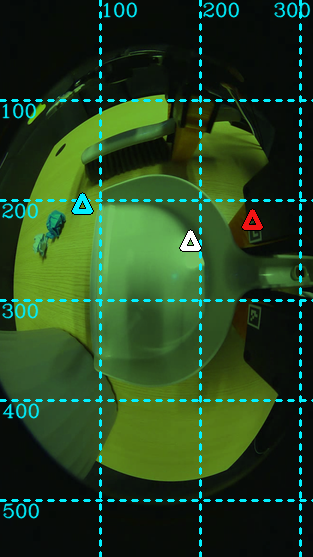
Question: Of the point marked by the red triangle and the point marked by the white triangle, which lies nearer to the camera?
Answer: point marked by the red triangle

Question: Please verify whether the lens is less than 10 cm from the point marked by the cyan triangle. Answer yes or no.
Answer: no

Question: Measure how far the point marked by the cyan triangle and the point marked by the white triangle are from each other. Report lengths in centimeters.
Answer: 19.7

